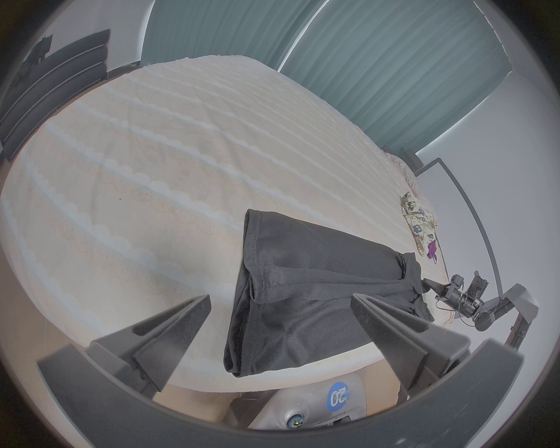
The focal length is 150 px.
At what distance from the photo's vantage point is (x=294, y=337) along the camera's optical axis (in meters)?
0.14

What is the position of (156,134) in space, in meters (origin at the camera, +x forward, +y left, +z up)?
(0.172, 0.189, 0.138)

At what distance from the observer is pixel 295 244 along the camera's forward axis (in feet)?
0.65

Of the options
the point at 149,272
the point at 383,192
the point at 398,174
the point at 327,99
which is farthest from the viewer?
the point at 327,99

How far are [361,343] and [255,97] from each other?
0.63 m

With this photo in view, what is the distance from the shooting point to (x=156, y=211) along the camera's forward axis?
0.445 ft

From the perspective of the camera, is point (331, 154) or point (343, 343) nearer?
point (343, 343)

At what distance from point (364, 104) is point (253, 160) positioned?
1659mm

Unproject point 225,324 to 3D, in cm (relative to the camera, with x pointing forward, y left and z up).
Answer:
(12.5, 5.2, -9.7)

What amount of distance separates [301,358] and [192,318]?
135 millimetres

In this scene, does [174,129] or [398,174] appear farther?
[398,174]

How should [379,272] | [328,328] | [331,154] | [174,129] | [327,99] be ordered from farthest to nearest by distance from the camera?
[327,99] > [331,154] > [379,272] > [174,129] > [328,328]

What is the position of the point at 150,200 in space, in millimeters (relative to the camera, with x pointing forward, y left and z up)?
(136, 144, 26)

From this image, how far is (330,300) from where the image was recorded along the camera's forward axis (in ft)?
0.59

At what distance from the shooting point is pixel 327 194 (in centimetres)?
31.2

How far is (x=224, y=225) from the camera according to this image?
17.2cm

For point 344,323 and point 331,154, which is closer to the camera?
point 344,323

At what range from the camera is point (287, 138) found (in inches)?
13.40

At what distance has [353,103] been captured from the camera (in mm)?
1149

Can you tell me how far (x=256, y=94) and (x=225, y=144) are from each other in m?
0.33

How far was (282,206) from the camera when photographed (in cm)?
23.0

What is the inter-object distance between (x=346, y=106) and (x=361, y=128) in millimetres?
312

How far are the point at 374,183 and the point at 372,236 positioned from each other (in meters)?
0.31
